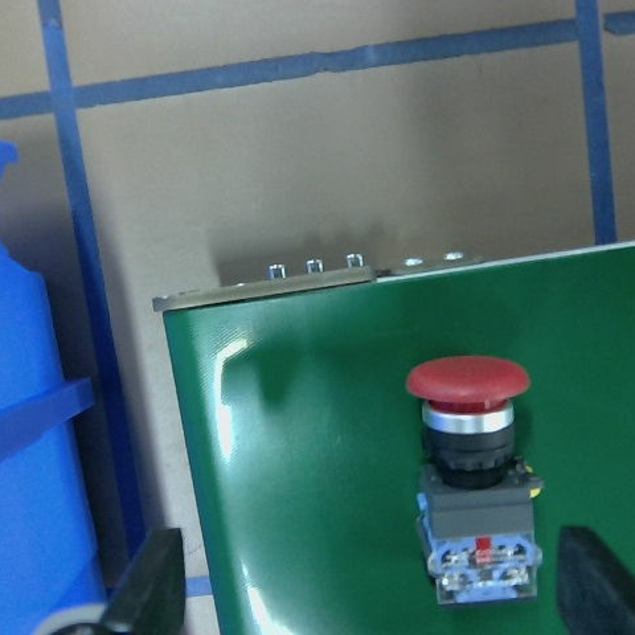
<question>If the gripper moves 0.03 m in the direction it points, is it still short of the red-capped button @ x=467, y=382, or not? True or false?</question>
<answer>True.</answer>
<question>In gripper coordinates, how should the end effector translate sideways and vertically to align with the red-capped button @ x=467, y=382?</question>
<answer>You'd move 35 mm to the right and 30 mm up.</answer>
